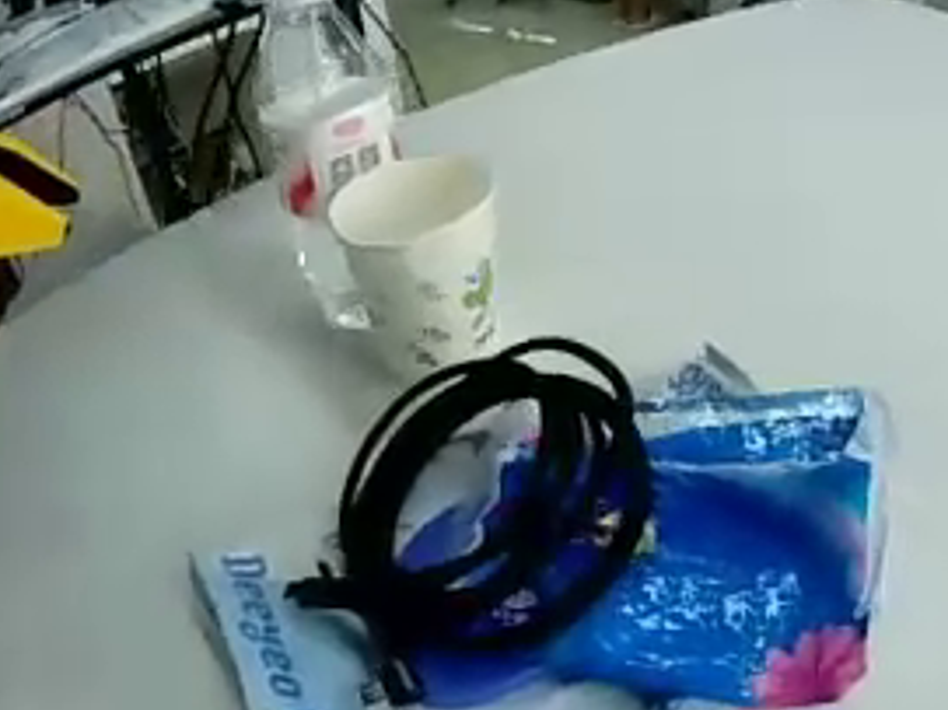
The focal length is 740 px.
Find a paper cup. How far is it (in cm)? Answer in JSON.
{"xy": [397, 250], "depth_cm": 25.8}
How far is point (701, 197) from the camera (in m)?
0.42
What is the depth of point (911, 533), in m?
0.24
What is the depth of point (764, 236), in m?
0.39
